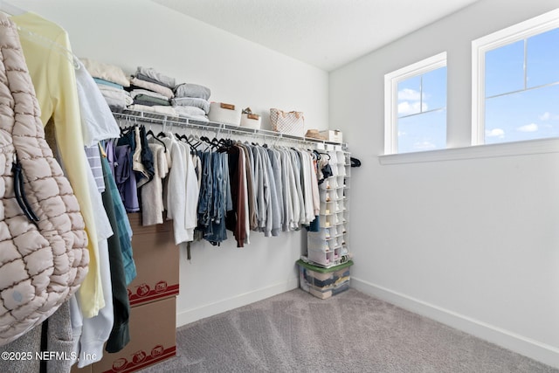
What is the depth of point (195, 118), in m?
2.005
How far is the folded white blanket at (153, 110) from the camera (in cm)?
183.5
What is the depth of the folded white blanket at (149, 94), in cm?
182.1
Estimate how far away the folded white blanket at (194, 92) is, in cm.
203.1
